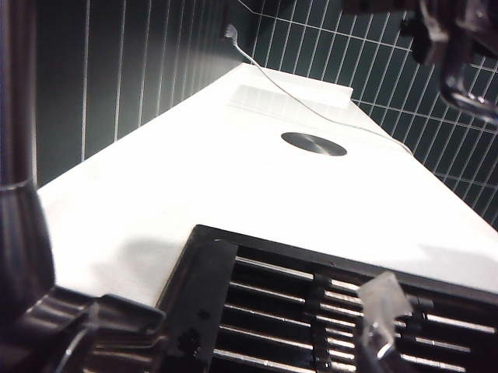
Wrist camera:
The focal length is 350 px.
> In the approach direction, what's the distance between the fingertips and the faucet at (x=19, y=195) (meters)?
0.050 metres
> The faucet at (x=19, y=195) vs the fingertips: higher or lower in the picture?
higher
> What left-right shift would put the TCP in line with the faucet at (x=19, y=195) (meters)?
0.080 metres to the left
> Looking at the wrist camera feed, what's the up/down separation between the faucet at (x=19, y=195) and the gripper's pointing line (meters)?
0.012 metres up
